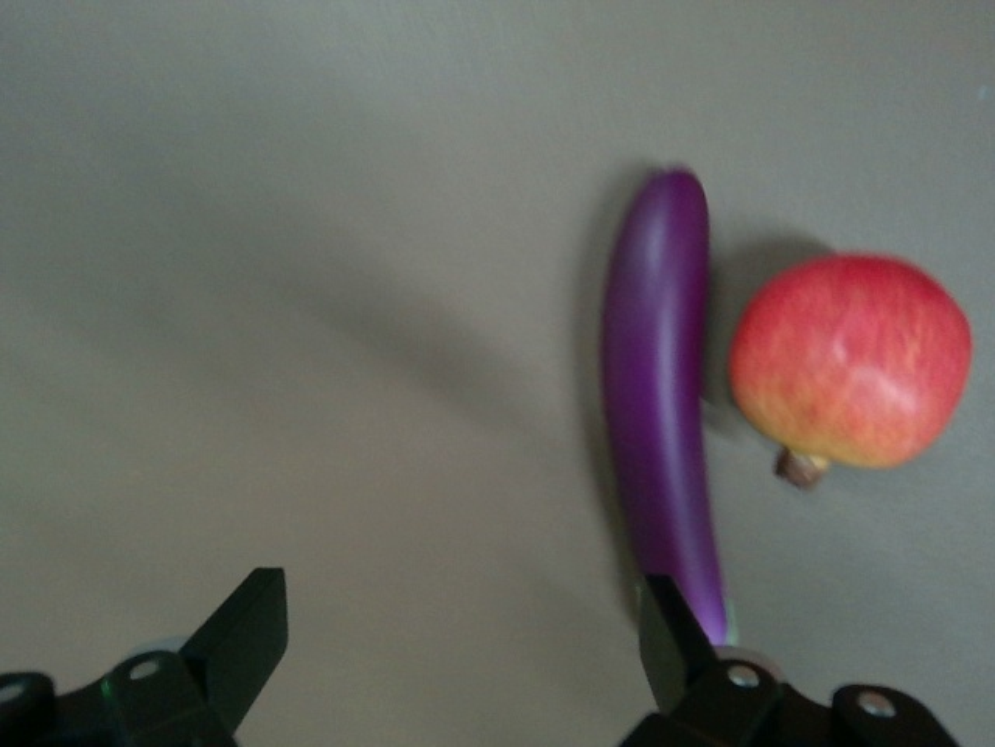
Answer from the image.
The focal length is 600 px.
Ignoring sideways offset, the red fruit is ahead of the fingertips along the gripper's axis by three centimetres.
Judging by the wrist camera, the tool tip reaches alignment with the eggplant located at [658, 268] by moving up.
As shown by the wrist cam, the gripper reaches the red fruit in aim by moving up.
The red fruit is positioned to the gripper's right.
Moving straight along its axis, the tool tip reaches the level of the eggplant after six centimetres.
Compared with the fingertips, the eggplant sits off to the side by seven centimetres right.
